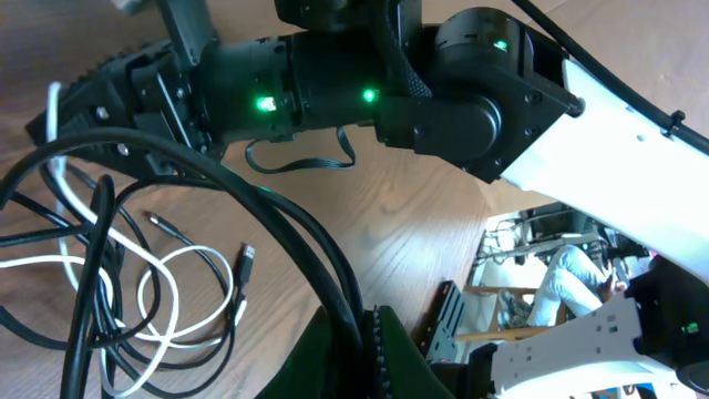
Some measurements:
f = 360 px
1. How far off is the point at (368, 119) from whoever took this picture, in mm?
205 mm
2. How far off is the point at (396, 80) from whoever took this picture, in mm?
171 mm
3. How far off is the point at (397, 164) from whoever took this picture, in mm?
672 mm
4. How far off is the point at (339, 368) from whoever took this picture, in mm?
77 mm
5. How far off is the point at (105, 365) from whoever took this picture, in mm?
263 mm
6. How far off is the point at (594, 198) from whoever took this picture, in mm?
194 mm
